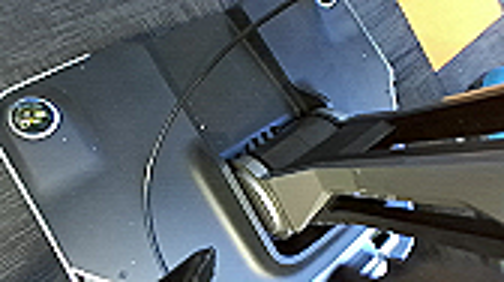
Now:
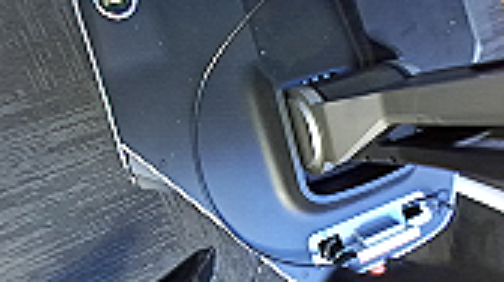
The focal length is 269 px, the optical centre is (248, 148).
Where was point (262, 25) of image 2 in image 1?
[196, 100]
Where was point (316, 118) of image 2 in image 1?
[266, 190]
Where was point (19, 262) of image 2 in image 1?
out of view
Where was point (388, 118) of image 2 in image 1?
[329, 191]
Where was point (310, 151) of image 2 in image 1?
[270, 218]
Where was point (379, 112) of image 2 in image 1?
[320, 185]
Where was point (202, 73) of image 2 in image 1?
[145, 166]
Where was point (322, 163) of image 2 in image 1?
[285, 230]
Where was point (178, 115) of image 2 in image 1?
[129, 217]
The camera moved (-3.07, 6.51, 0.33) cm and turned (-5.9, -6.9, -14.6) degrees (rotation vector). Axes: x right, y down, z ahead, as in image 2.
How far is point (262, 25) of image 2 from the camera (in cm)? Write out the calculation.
In image 1: (196, 100)
Lens distortion: small
With the camera's turn undone = (196, 100) rotated by (5.9, 6.9, 14.6) degrees = (245, 64)
Shift in y = 64 - 25 = 39 px
Pixels from centre = 64 - 148 = -84 px
Depth = (focal length * move down - pixels from centre * move ahead) / shift = (269 * 6.51 - (-84) * 0.33) / 39 = (1751.19 - (-27.72)) / 39 = 1778.91 / 39 = 45.6 cm
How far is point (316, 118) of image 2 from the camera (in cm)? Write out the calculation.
In image 1: (266, 190)
Lens distortion: small
With the camera's turn undone = (266, 190) rotated by (5.9, 6.9, 14.6) degrees = (290, 170)
Shift in y = 170 - 118 = 52 px
Pixels from centre = 170 - 148 = 22 px
Depth = (focal length * move down - pixels from centre * move ahead) / shift = (269 * 6.51 - 22 * 0.33) / 52 = (1751.19 - 7.26) / 52 = 1743.93 / 52 = 33.5 cm
